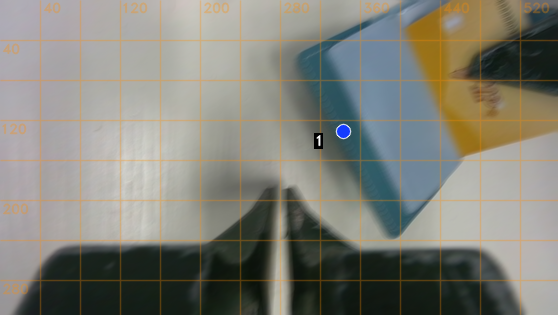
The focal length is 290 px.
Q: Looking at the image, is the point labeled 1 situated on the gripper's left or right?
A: I'm going with right.
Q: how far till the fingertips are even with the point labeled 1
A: The point labeled 1 is 1.6cm ahead.
